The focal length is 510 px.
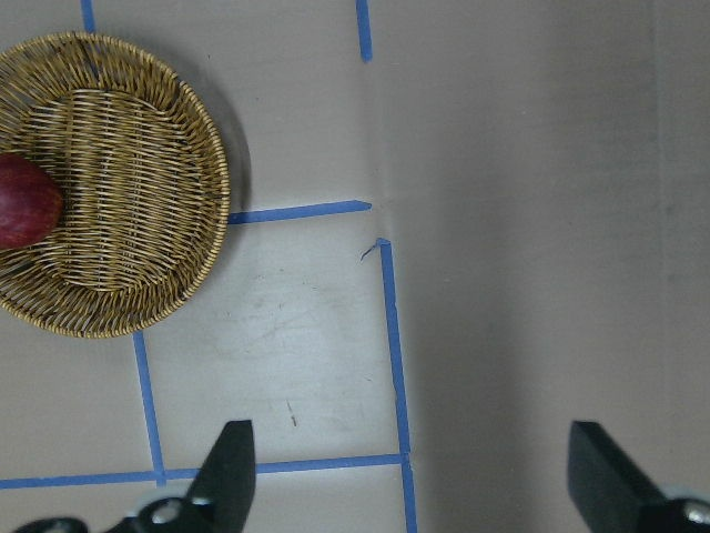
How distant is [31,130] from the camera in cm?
45.2

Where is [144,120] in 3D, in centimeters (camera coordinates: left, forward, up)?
(18.5, 44.7, 12.8)

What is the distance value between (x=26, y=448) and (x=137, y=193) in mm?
273

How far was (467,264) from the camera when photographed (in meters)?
0.45

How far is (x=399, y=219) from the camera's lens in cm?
45.0

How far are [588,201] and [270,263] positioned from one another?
0.923 feet

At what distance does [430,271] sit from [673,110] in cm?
24.1

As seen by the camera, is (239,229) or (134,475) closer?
(239,229)

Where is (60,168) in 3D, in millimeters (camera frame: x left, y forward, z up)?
(263, 454, 89)

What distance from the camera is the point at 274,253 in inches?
18.08

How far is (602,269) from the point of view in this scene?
1.462 ft

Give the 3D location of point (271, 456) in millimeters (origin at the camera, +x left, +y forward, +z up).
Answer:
(81, 482, -177)

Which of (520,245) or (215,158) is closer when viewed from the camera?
(215,158)

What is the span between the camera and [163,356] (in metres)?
0.48

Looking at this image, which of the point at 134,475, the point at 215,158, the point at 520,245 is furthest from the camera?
the point at 134,475

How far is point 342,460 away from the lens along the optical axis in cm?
47.9

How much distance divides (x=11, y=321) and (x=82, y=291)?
0.08m

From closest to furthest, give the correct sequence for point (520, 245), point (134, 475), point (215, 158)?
point (215, 158), point (520, 245), point (134, 475)

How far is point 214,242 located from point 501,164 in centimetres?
25.0

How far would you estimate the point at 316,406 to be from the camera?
474mm

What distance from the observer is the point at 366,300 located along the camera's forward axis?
0.46m

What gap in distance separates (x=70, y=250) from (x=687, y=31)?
0.56m

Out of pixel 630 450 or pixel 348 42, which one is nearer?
pixel 348 42
